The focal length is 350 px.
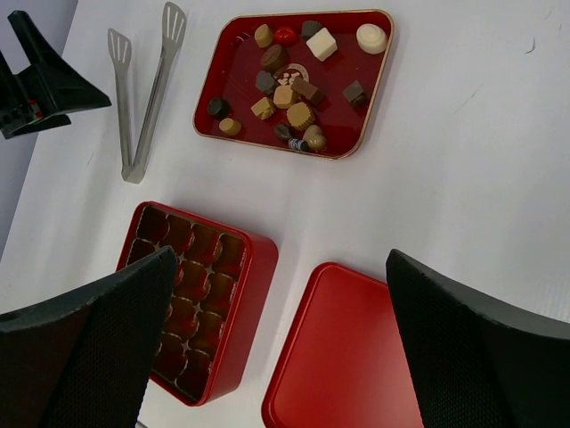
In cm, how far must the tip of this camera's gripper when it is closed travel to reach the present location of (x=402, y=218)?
22.1

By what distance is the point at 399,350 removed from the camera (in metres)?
0.317

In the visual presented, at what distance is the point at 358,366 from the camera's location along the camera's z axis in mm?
331

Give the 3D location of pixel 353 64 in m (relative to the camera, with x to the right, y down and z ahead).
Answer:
(0.074, -0.166, 0.386)

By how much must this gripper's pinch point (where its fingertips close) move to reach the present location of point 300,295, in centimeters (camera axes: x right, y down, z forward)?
(1.8, 7.0, 22.4)

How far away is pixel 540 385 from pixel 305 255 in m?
0.319

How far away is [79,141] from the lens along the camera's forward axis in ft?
2.025

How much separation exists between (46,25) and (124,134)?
0.366 meters

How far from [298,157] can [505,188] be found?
20.8 centimetres

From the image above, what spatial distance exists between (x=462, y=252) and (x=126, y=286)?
290mm

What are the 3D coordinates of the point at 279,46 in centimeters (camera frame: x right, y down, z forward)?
(-0.9, -20.3, 42.2)

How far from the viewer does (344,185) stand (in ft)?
1.217

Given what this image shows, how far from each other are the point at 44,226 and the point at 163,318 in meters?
0.630

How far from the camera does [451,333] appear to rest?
0.301 feet

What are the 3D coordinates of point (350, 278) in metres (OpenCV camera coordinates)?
(0.064, 0.065, 0.348)

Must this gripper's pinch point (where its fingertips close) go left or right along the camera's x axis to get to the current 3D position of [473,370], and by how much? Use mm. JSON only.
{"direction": "right", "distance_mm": 47}

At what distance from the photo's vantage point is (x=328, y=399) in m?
0.340

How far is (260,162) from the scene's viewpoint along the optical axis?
1.398 ft

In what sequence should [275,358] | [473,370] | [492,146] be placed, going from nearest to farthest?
[473,370], [492,146], [275,358]

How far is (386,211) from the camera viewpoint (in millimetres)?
345

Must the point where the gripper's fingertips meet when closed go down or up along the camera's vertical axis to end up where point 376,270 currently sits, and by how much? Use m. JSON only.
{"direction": "down", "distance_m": 0.038}

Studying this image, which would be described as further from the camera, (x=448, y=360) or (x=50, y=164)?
(x=50, y=164)

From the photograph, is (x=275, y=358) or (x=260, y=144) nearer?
(x=275, y=358)

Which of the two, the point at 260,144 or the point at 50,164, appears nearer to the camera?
the point at 260,144

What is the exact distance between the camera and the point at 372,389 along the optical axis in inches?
12.68

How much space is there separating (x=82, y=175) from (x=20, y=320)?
610 millimetres

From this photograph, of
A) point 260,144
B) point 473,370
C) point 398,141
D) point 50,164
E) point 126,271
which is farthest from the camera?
point 50,164
